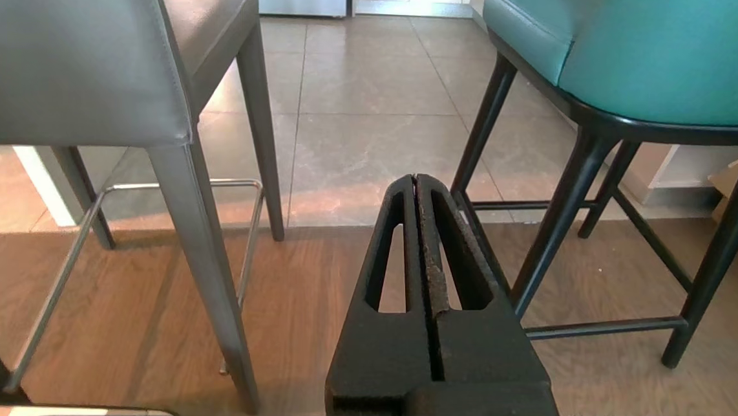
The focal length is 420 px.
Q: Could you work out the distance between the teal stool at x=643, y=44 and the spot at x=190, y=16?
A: About 504 millimetres
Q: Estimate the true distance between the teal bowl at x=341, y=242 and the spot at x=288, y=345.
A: No teal bowl in view
